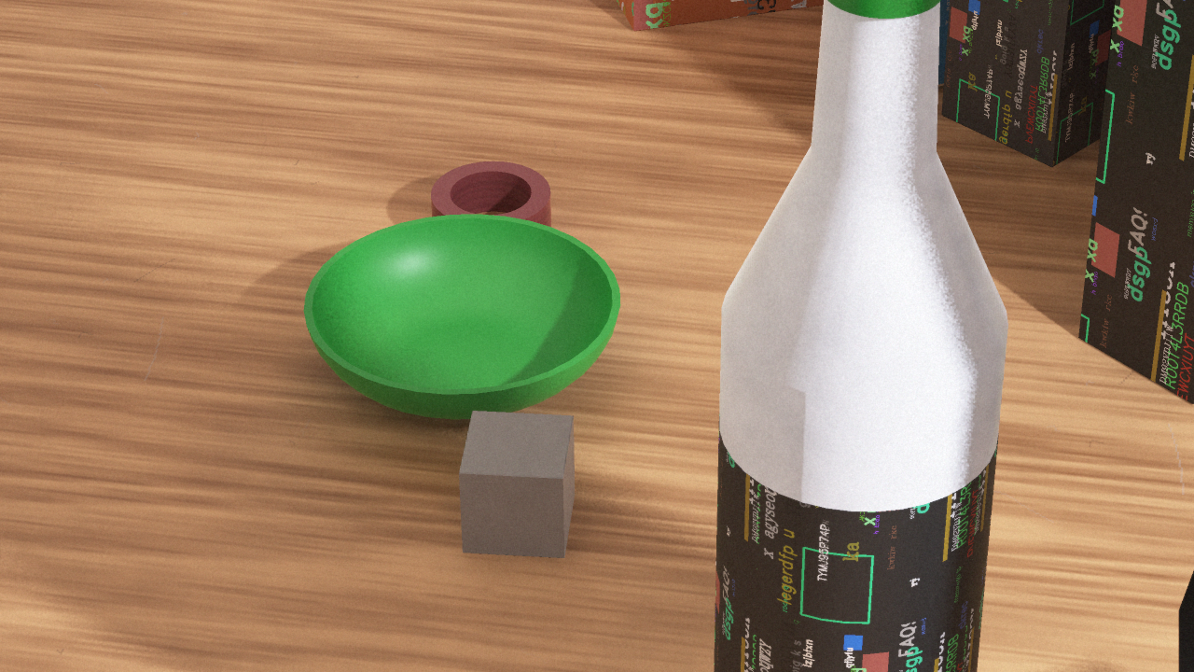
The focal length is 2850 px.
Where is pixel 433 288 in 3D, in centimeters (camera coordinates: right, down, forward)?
(-6.2, -1.8, 108.3)

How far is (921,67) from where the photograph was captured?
0.701 metres

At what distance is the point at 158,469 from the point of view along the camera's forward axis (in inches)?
39.70

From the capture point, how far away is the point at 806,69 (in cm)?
123.4

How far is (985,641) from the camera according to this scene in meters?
0.931

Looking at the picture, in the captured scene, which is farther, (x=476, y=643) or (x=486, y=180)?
(x=486, y=180)

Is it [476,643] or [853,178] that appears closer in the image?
[853,178]

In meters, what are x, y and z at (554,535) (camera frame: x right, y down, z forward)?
(-0.014, 0.067, 0.961)

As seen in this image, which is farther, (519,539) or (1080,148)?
(1080,148)

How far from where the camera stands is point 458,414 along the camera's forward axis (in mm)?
1004

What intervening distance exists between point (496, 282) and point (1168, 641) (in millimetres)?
298

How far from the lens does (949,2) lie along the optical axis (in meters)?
1.191

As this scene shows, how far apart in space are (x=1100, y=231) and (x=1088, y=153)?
14.6 cm

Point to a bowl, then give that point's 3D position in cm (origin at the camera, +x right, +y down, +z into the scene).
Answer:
(462,314), at (-5.1, -0.8, 107.8)

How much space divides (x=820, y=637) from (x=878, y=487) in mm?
55

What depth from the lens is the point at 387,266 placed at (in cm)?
107.9

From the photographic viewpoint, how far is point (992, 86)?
3.845 feet

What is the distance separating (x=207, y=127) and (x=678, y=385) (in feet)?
0.880
